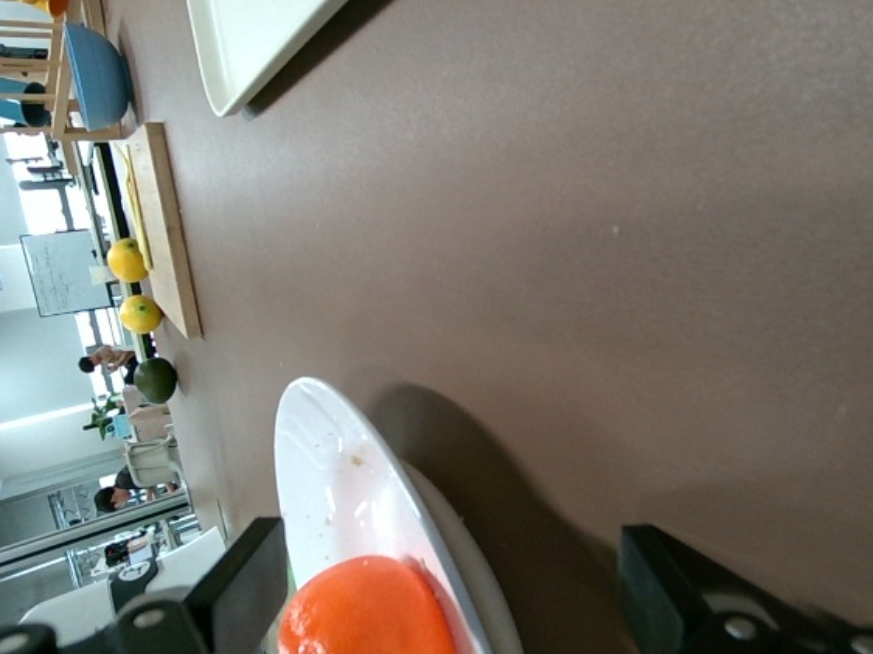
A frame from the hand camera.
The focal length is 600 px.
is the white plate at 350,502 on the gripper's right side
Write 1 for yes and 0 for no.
0
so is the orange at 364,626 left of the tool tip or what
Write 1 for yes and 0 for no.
1
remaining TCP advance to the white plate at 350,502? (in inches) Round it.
about 5 inches
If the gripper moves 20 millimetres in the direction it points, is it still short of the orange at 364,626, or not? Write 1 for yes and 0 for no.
1
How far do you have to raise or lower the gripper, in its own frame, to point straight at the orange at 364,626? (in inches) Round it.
2 inches down
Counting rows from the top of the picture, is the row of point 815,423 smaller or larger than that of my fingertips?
smaller
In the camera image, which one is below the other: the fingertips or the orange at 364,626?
the orange at 364,626
